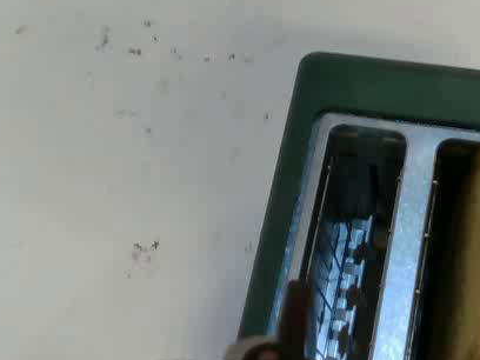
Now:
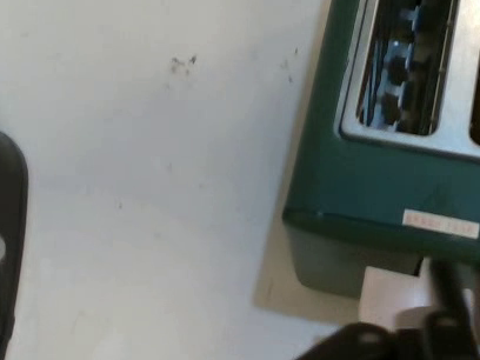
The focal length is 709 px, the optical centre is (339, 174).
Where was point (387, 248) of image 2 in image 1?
out of view
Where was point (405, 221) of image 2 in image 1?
out of view
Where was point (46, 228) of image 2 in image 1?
out of view
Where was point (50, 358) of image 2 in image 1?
out of view
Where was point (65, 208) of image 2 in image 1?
out of view
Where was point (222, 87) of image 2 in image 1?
[183, 275]
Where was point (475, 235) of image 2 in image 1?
out of view
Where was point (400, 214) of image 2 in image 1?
out of view
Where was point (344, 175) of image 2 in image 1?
out of view
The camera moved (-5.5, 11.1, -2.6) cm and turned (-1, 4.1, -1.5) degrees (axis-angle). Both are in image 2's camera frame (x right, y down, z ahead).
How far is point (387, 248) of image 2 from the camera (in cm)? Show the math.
Same point in image 1: out of view, so can't triangulate
Depth: about 28.3 cm
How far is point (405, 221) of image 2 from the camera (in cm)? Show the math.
Same point in image 1: out of view, so can't triangulate
Depth: about 27.9 cm
